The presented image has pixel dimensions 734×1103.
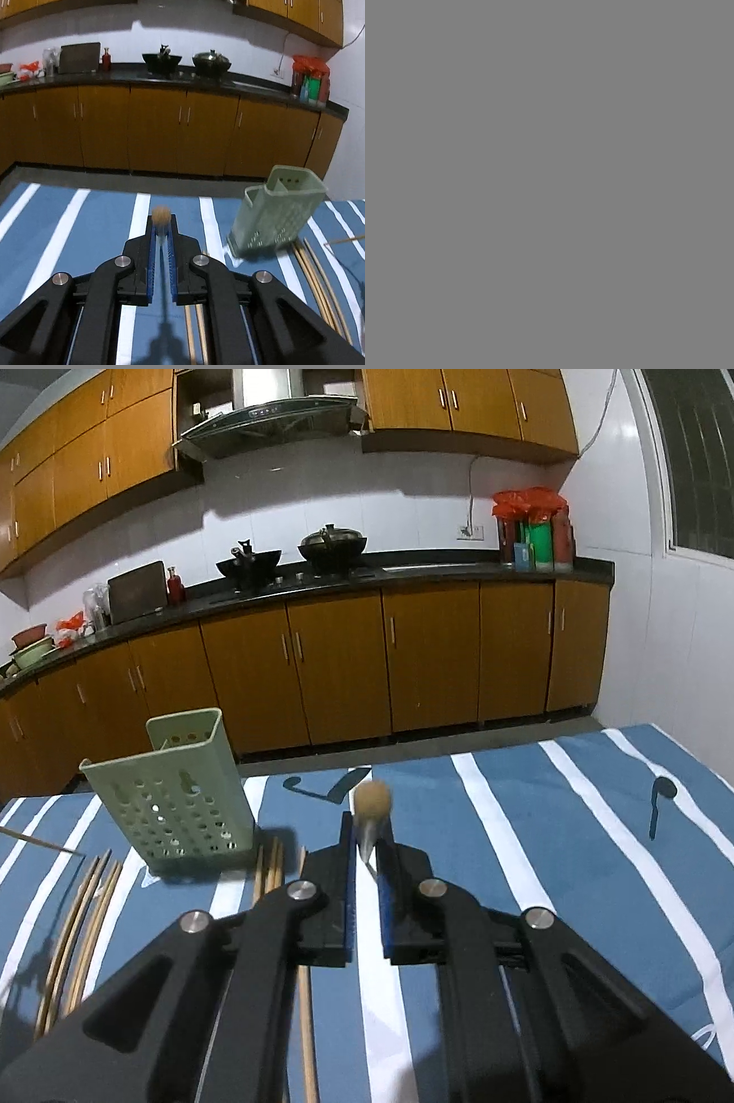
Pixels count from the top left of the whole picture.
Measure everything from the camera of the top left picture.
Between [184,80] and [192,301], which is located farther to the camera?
[184,80]

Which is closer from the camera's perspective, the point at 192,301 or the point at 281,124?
the point at 192,301

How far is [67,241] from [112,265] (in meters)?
0.28

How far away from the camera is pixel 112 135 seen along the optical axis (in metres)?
1.41

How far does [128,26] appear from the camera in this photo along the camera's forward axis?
4.555 ft

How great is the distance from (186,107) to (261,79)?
1016 millimetres

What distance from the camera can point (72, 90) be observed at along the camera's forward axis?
1.17 m

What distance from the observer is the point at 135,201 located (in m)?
0.41

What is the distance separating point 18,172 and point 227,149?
1860 millimetres

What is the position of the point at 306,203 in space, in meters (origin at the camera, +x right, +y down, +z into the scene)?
(0.192, 0.034, 0.269)

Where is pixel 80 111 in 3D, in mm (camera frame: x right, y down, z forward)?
(-733, -509, 1267)

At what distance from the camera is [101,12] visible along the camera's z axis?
1.27 metres

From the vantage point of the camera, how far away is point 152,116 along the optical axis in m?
1.35

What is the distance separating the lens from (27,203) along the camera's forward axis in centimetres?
33.5

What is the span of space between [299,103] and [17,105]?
2.31 m

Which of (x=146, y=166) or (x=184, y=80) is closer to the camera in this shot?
(x=184, y=80)

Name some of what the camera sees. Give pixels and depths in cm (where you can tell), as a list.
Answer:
- wooden chopstick (161,215)
- green perforated utensil holder (271,217): 27.0 cm

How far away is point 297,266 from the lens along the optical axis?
0.31 m
